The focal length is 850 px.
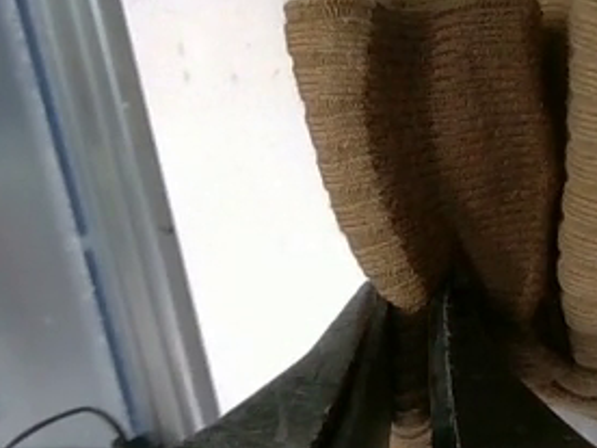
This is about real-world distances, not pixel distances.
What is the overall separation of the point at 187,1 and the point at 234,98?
0.031 meters

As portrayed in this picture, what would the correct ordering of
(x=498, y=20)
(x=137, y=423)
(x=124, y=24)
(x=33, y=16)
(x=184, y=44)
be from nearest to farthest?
1. (x=498, y=20)
2. (x=184, y=44)
3. (x=124, y=24)
4. (x=33, y=16)
5. (x=137, y=423)

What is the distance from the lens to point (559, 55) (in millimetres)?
125

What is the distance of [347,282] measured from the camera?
207mm

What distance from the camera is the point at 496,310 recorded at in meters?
0.135

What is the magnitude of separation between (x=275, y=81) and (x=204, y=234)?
0.245 ft

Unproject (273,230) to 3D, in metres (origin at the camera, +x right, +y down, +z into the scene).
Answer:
(-0.006, 0.002, 0.230)

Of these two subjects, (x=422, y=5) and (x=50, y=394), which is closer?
(x=422, y=5)

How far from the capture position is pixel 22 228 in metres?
0.434

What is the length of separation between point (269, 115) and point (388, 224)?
94 millimetres

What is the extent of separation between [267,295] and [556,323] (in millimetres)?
120

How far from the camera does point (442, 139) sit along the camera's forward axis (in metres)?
0.127

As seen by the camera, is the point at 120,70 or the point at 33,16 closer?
the point at 120,70

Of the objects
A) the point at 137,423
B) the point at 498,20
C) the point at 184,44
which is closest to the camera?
the point at 498,20

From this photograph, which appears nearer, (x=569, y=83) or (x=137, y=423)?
(x=569, y=83)

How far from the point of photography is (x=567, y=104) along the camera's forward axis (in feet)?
0.405

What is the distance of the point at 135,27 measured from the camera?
0.266 m

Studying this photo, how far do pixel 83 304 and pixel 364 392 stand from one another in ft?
0.928

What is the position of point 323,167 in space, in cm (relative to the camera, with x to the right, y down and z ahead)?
(0.4, -0.8, 12.9)

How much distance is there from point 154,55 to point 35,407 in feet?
1.085

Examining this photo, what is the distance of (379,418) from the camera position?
130mm

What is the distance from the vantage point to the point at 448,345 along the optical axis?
0.112m

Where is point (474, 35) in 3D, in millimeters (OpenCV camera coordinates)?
(26, -28, 123)
